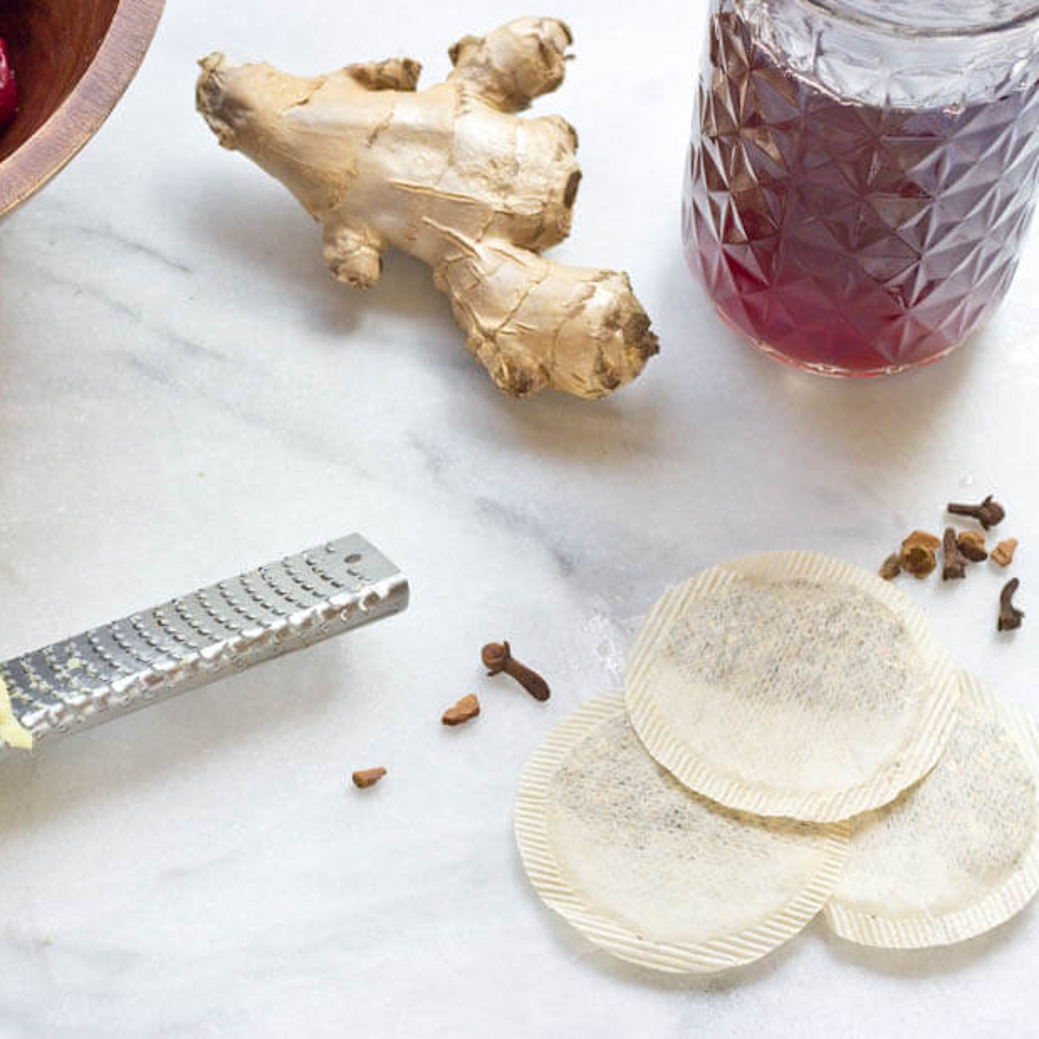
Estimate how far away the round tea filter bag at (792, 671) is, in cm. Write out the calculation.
Opposite edges: (621, 684), (960, 684)
True span: about 6.8 cm
Span in the image = 960 - 621 = 339 px
Focal length: about 3110 px
Distance from the camera = focal length * true span / span in the image = 3110 * 6.8 / 339 = 62.4 cm
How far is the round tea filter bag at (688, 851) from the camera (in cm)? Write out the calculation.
Opposite edges: (523, 770), (801, 933)
True span: about 6.3 cm
Span in the image = sqrt((801 - 523)^2 + (933 - 770)^2) = 322 px
Distance from the camera = focal length * true span / span in the image = 3110 * 6.3 / 322 = 60.8 cm
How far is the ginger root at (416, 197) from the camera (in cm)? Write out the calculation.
Opposite edges: (201, 61), (657, 351)
True span: about 11.3 cm
Span in the image = sqrt((657 - 201)^2 + (351 - 61)^2) = 540 px
Distance from the camera = focal length * true span / span in the image = 3110 * 11.3 / 540 = 65.1 cm
